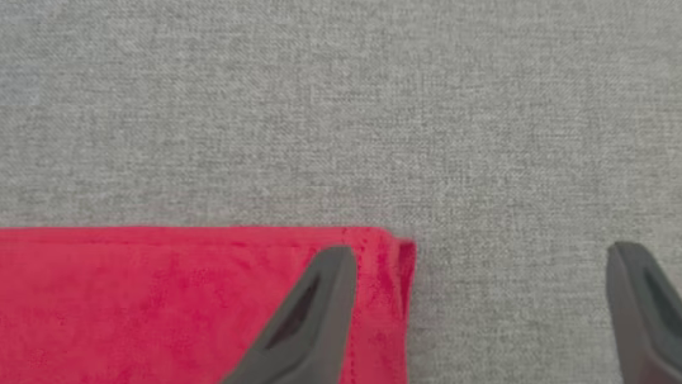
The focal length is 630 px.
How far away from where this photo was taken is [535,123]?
162mm

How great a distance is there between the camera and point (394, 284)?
5.89 inches

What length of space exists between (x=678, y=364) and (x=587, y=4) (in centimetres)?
12.7

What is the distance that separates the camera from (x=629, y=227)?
152 millimetres

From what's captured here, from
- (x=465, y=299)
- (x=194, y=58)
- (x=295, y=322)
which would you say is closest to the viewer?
(x=295, y=322)

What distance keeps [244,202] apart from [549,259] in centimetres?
7.6

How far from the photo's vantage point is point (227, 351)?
0.495 ft

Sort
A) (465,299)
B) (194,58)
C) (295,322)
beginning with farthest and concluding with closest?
(194,58) > (465,299) > (295,322)

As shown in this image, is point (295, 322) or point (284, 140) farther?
point (284, 140)

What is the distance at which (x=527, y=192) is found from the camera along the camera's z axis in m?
0.157

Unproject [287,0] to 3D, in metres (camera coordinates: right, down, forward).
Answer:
(-0.015, -0.053, 0.178)

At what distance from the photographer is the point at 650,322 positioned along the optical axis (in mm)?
81

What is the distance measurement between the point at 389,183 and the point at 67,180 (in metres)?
0.077

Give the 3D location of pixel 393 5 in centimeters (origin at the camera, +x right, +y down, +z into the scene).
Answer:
(1.4, -5.2, 17.6)

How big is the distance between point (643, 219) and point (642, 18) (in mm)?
61

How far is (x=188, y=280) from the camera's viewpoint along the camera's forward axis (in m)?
0.156

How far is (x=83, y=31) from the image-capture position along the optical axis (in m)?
0.180

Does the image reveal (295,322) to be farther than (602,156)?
No

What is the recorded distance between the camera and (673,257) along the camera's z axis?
0.149 metres

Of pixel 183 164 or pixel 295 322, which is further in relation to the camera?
pixel 183 164

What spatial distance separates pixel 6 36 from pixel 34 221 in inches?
2.06

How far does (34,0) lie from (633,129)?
0.165 meters

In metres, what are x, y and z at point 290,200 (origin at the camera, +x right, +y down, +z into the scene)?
(-0.012, 0.002, 0.161)
